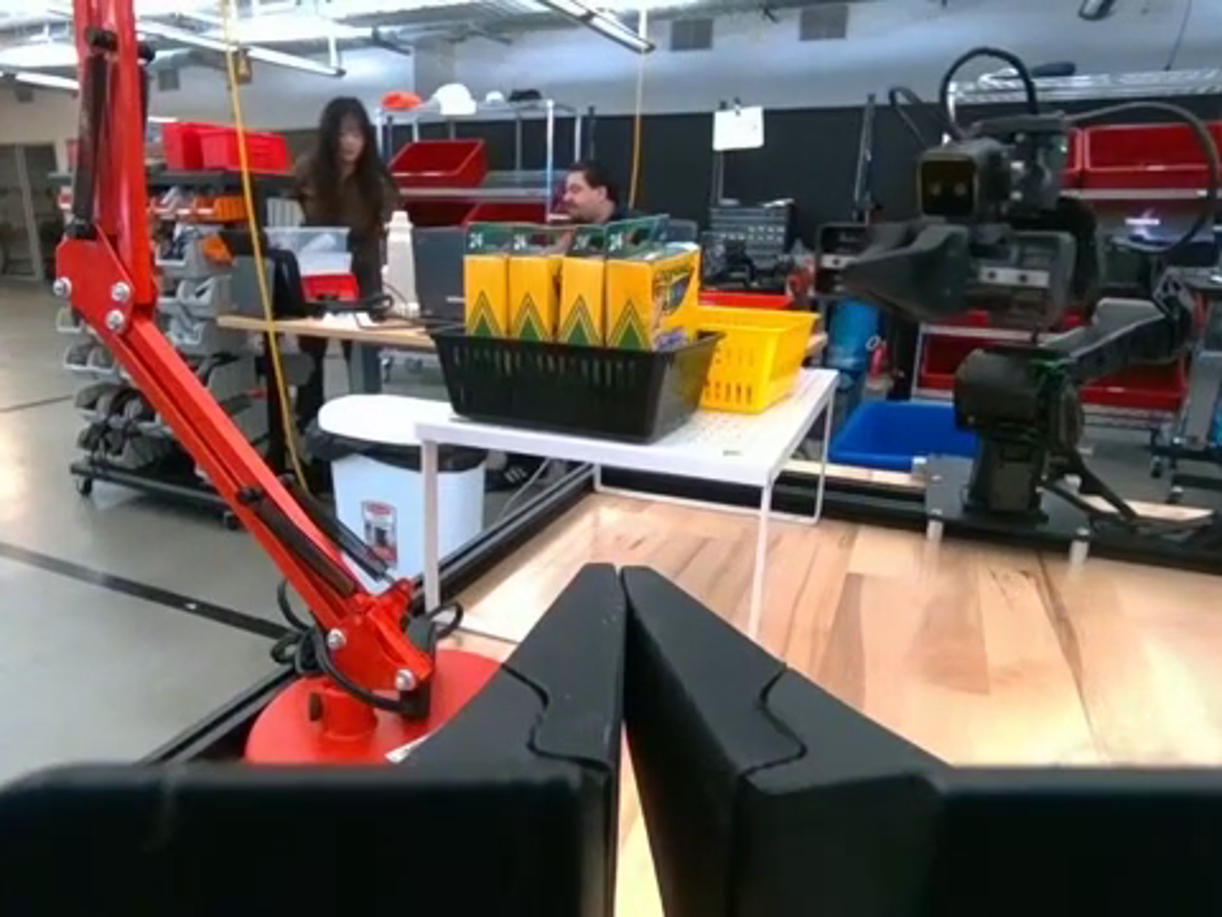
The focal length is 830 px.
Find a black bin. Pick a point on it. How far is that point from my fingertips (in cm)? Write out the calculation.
Where the fingertips would meet: at (622, 610), depth ≈ 11.0 cm
Black bin: at (579, 383), depth ≈ 45.6 cm
Forward = object depth - fingertip depth = 45.6 - 11.0 = 34.6 cm
Right of the fingertips ≈ 0.8 cm
Down from the fingertips ≈ -6.5 cm
Straight-line distance = √(forward² + right² + down²) = √(34.6² + 0.8² + (-6.5)²) = 35.2 cm
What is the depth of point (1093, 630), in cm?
54.3
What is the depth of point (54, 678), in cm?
200.1
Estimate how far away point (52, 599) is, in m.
2.41
